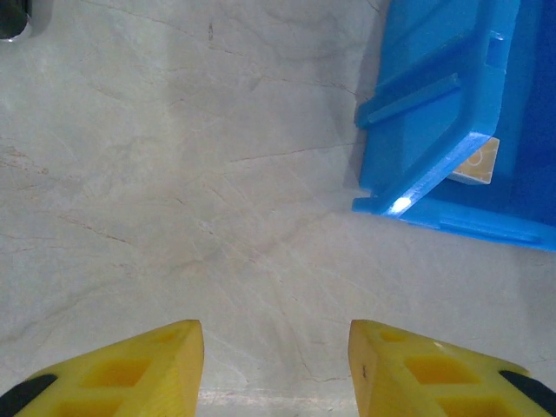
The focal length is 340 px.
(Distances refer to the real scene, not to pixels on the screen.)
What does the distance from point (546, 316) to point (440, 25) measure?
0.26 metres

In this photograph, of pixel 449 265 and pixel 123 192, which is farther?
pixel 449 265

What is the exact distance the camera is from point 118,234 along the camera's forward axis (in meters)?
0.20

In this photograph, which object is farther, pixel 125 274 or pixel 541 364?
pixel 541 364

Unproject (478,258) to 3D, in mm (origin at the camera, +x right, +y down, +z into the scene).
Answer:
(159, 38, 262)

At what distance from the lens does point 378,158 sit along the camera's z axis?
0.21 meters

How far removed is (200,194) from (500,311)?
250mm

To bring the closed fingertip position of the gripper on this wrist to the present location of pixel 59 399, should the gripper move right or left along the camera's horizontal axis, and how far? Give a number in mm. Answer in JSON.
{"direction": "left", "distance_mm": 36}

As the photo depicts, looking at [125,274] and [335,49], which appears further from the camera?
[335,49]

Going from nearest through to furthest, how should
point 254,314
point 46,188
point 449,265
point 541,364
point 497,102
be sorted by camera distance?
point 497,102 < point 46,188 < point 254,314 < point 449,265 < point 541,364

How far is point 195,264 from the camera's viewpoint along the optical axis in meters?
0.21

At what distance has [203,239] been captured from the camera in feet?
0.70

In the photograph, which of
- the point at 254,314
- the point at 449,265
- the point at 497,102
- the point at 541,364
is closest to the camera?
the point at 497,102

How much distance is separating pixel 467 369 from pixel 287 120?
0.610 feet

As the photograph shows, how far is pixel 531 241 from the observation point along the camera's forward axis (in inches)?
8.16

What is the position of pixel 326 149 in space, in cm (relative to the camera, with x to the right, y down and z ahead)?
(3.6, -4.1, 23.2)

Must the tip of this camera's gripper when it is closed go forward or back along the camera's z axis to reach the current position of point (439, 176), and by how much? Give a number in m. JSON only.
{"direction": "forward", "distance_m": 0.057}

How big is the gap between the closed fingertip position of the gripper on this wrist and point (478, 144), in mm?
107

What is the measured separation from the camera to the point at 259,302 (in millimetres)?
224

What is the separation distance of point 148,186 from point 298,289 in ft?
0.38

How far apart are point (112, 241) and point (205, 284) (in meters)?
0.06

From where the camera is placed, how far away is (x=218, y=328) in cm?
21.8

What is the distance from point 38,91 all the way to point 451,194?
276 millimetres

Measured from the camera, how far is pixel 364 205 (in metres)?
0.20

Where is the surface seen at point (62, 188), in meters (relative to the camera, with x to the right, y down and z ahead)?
(-0.122, -0.012, 0.195)

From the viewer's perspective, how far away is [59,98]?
19.4 cm

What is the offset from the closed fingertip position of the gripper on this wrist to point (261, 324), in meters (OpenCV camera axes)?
(-0.009, 0.040, 0.132)
